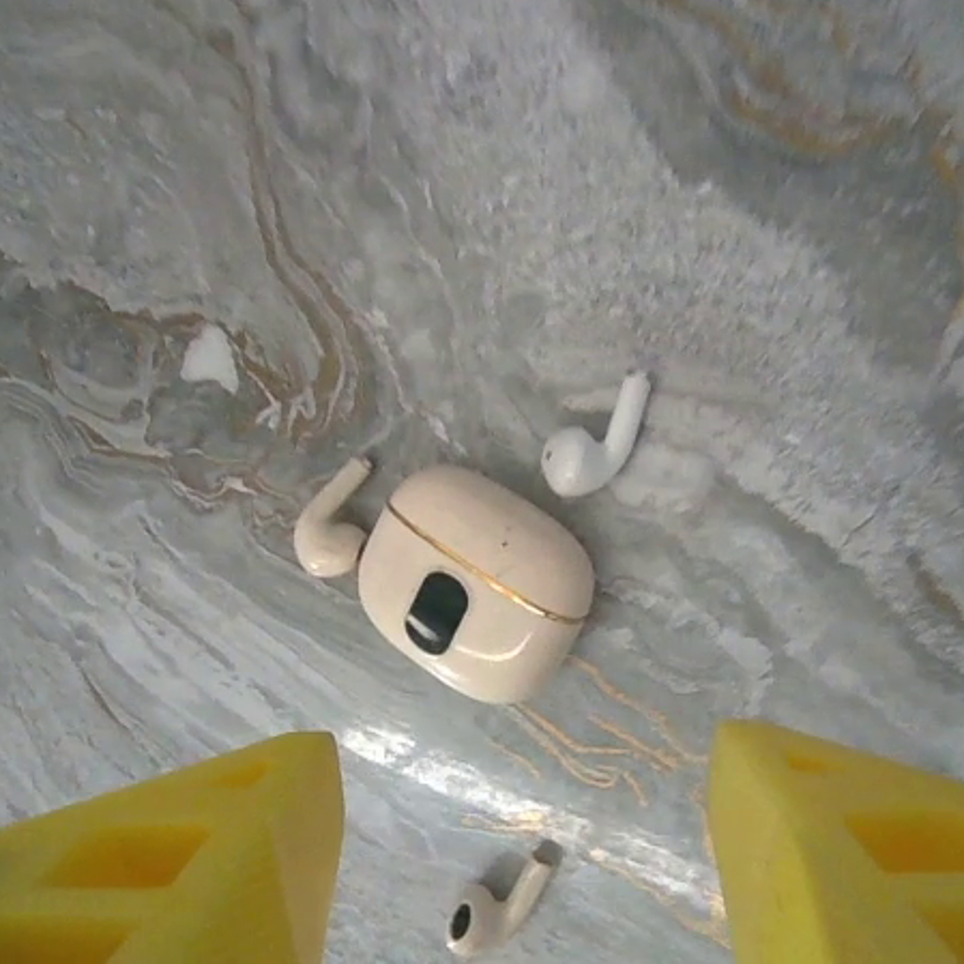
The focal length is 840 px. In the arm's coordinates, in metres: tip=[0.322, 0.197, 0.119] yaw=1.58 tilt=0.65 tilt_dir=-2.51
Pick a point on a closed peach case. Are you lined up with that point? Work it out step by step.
Closed peach case: at (475, 610)
Spot straight below the gripper: (706, 636)
Offset right in the picture ~ -0.045 m
Offset up in the picture ~ 0.007 m
Picture right, in the arm's axes = (cos(yaw), sin(yaw)) = (cos(1.58), sin(1.58)) = (-0.009, 1.000)
Picture up, in the arm's axes = (-sin(yaw), cos(yaw)) = (-1.000, -0.009)
Move = offset right * picture right + offset up * picture up = -0.045 * (-0.009, 1.000) + 0.007 * (-1.000, -0.009) = (-0.007, -0.045) m
Goal = tip + move = (0.322, 0.197) + (-0.007, -0.045) = (0.315, 0.152) m
Distance to move = sqrt((-0.007)**2 + (-0.045)**2) = 0.046 m
Lined up (within 0.02 m)? 0.046 >= 0.02, so no
